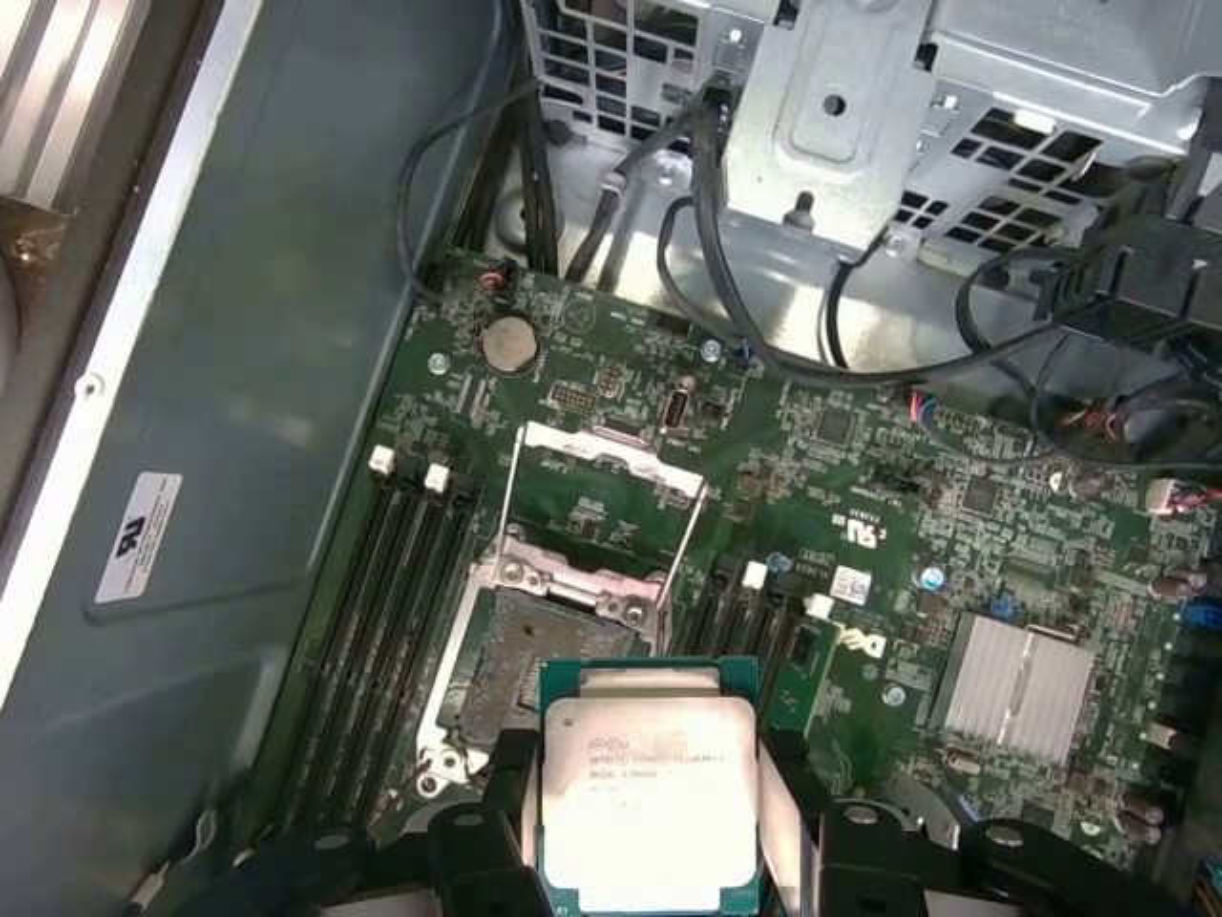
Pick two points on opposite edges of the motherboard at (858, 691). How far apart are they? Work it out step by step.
True size ≈ 31.6 cm
Edge pixels: (337, 529), (1179, 791)
Apparent size = √((1179 - 337)² + (791 - 529)²) = 882 px
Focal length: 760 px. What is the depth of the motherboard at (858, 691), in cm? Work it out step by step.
Depth = focal length × true size / apparent size = 760 × 31.6 / 882 = 27.2 cm
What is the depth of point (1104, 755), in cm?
26.8
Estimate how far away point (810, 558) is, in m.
0.275
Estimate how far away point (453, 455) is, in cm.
27.9
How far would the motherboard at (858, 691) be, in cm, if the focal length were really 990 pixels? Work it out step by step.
Depth = focal length × true size / apparent size = 990 × 31.6 / 882 = 35.5 cm
